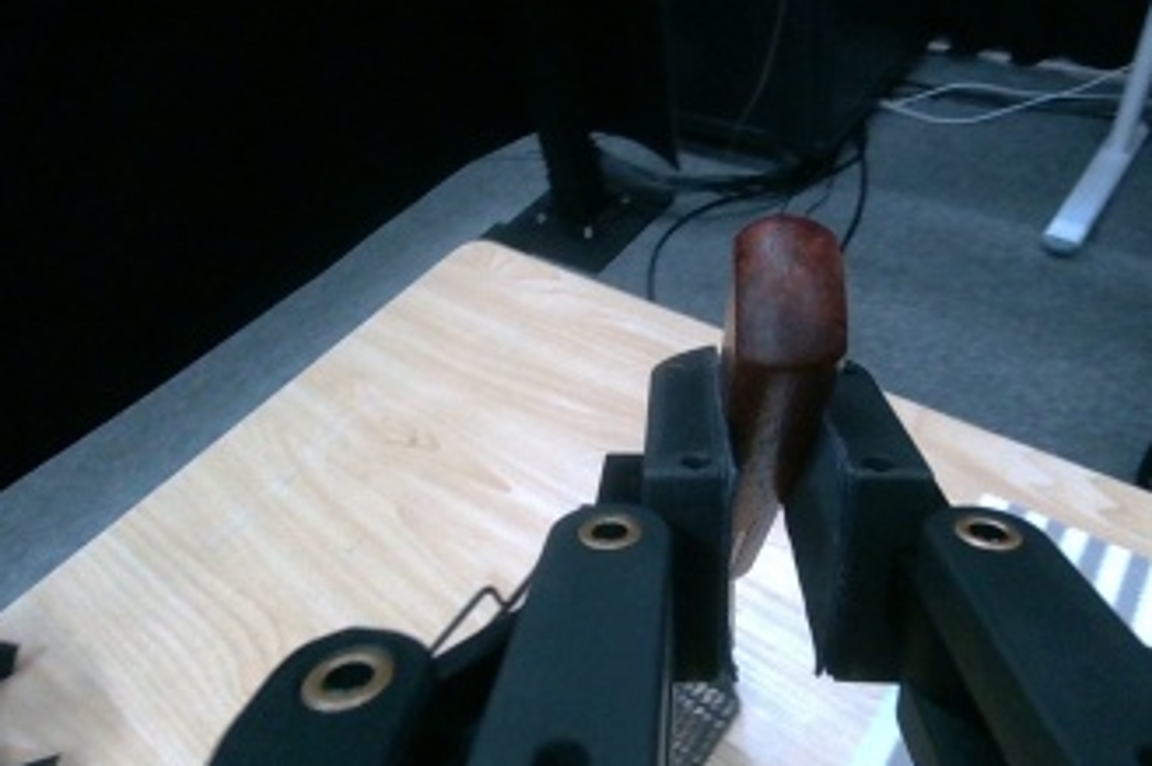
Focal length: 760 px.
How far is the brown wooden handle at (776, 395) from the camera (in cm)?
8.2
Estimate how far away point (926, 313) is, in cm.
144.4
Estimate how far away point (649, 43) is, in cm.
146.3
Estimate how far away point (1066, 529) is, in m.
0.441
